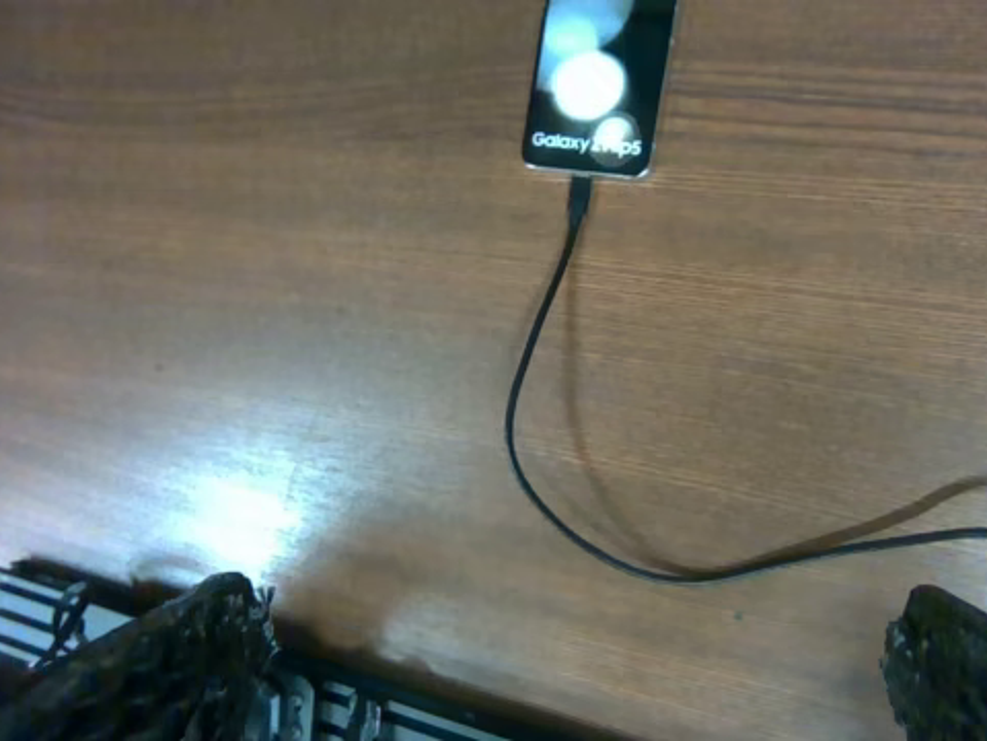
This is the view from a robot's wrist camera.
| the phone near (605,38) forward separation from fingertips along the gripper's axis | 12 inches |
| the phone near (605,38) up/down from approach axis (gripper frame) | up: 3 inches |
